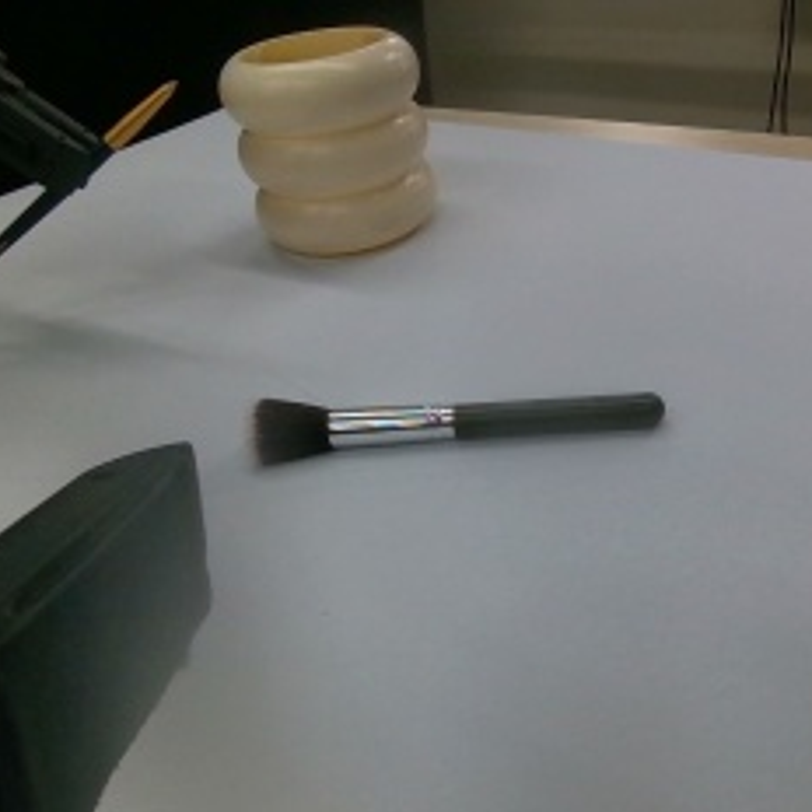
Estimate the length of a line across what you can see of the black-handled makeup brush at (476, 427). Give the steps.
Actual size ≈ 14.4 cm
Edges: (253, 432), (655, 424)
Size in the image = sqrt((655 - 253)^2 + (432 - 424)^2) = 402 px
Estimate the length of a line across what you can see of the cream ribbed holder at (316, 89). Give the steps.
Actual size ≈ 9.7 cm
Edges: (240, 157), (426, 126)
Size in the image = sqrt((426 - 240)^2 + (157 - 126)^2) = 189 px
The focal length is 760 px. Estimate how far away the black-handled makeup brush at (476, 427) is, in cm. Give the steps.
Distance = focal length * actual size / size in the image = 760 * 14.4 / 402 = 27.2 cm
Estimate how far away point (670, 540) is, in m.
0.226
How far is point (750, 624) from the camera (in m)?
0.199
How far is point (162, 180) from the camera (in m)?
0.550
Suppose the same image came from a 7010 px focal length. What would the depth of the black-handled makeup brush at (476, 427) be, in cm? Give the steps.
Distance = focal length * actual size / size in the image = 7010 * 14.4 / 402 = 251.1 cm
